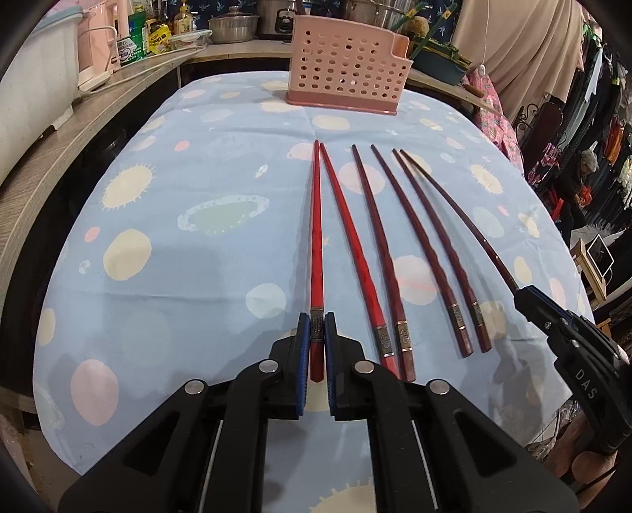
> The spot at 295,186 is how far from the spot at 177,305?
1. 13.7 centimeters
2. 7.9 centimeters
1.
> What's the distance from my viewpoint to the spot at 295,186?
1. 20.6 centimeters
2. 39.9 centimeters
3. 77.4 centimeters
1.
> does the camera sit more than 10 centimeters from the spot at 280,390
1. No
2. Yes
1.
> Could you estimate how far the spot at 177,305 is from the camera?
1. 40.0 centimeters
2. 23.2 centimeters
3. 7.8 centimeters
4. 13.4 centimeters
4.
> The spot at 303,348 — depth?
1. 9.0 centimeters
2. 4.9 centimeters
1.
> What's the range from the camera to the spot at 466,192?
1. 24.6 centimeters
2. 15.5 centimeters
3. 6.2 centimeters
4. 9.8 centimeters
1.
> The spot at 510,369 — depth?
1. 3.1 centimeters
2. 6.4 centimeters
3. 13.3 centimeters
3.
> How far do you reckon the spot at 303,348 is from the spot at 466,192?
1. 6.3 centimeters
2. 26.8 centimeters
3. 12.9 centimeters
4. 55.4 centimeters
2.
